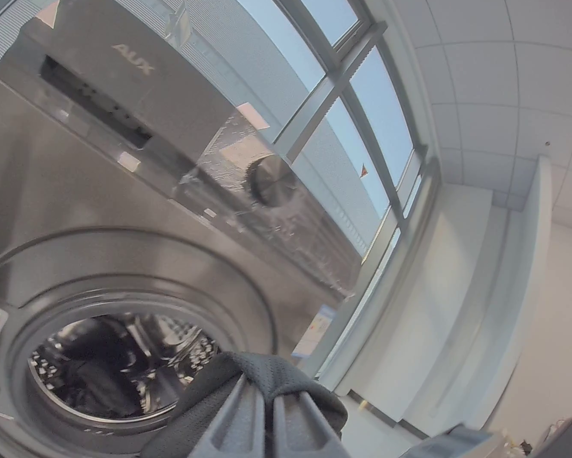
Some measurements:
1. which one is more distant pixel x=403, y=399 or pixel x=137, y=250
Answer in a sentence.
Of pixel x=403, y=399 and pixel x=137, y=250, the one sitting further away is pixel x=403, y=399.
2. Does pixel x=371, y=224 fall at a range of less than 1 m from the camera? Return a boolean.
False
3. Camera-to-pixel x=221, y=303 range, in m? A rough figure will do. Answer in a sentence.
The range from the camera to pixel x=221, y=303 is 0.3 m.
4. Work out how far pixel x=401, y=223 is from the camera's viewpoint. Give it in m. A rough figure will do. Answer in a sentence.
Looking through the camera, pixel x=401, y=223 is about 2.3 m away.
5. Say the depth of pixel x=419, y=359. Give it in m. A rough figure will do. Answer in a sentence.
The distance from the camera to pixel x=419, y=359 is 1.8 m.
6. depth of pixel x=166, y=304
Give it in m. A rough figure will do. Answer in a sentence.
The distance between the lens and pixel x=166, y=304 is 0.2 m.
